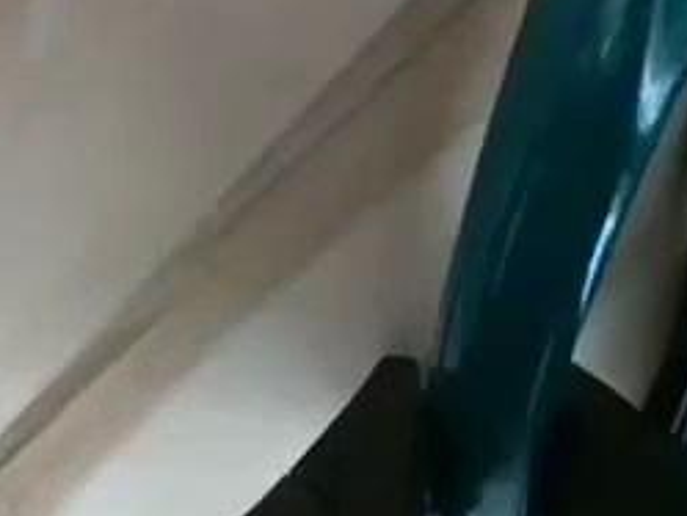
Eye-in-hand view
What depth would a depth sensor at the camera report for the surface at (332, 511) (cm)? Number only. 6.8
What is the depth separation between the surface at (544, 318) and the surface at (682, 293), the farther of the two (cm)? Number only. 3.4
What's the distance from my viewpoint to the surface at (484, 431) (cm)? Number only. 9.1
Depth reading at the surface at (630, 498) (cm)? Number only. 7.0
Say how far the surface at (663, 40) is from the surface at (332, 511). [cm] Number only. 5.0
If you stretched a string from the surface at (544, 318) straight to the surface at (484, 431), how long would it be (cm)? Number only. 1.4
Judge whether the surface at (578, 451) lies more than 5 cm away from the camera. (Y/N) Y
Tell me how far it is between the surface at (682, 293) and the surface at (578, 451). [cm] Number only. 4.8
